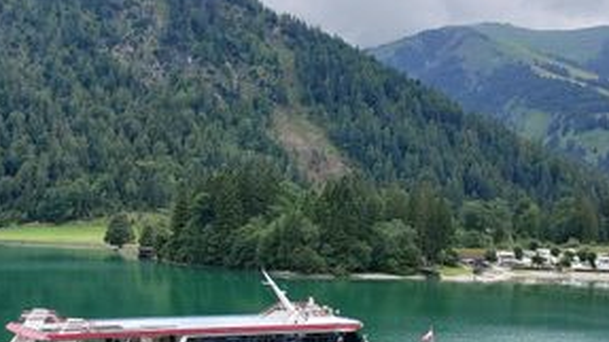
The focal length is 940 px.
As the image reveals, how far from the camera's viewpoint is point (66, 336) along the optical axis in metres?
46.6

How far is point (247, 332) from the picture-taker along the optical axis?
53.3 metres

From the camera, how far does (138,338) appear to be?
50192 millimetres

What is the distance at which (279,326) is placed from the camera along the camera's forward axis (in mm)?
54243

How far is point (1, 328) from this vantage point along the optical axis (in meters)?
73.1

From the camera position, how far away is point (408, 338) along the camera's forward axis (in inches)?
3156

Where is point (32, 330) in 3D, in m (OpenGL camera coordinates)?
(-13.96, -8.22, -46.73)

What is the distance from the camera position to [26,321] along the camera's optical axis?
47.8 m

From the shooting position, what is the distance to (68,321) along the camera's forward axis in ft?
156

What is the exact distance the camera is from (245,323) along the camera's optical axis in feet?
176
